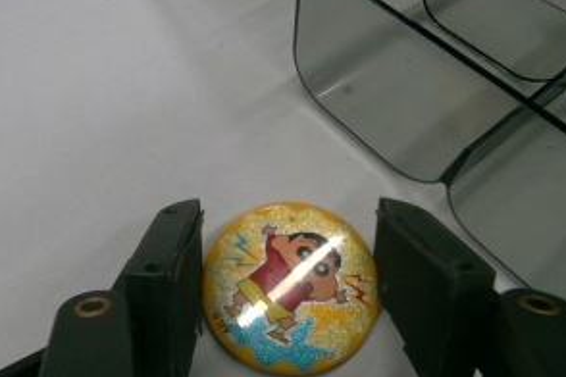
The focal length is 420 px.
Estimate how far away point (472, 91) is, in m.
0.138
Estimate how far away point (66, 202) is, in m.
0.120
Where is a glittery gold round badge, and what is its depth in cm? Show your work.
Position in the image: (289, 272)
Opposite edges: (291, 202), (291, 374)
Size in pixels = 374 - 202 = 172 px
Physical size ≈ 3.9 cm
Depth = focal length × physical size / size in pixels = 420 × 3.9 / 172 = 9.5 cm
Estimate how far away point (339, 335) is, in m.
0.096
